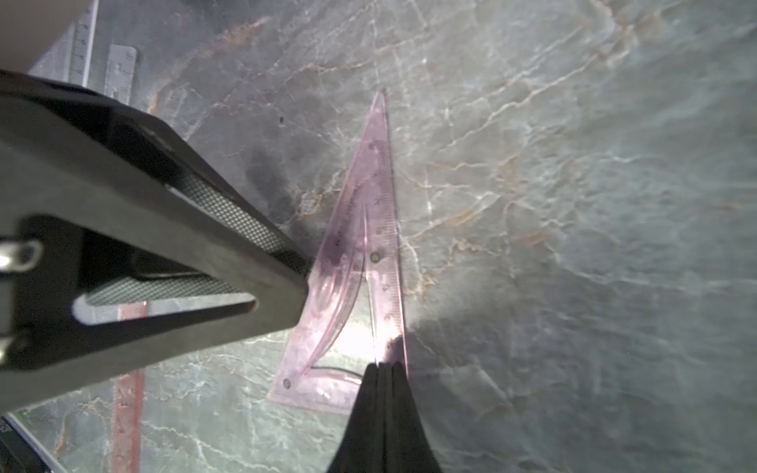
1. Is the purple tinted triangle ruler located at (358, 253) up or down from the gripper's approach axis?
up
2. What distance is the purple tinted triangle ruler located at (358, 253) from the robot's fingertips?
4.5 cm
